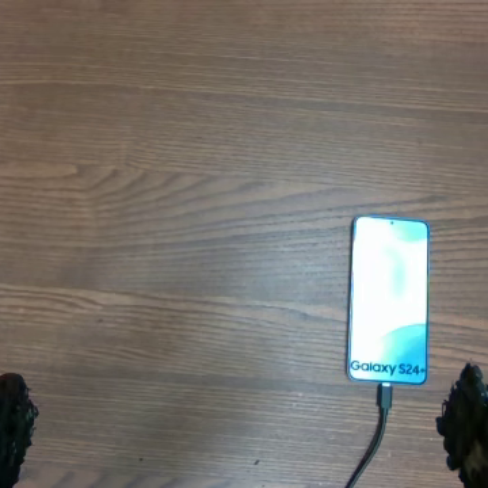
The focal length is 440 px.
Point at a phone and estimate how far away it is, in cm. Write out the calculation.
Position in the image: (388, 313)
Endpoints: (387, 382), (392, 216)
Apparent span = √((392 − 387)² + (382 − 216)²) = 166 px
Physical span ≈ 15.8 cm
Depth = focal length × physical span ÷ apparent span = 440 × 15.8 ÷ 166 = 41.9 cm
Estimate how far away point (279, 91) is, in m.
0.46
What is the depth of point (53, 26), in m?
0.46
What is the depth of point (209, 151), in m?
0.45
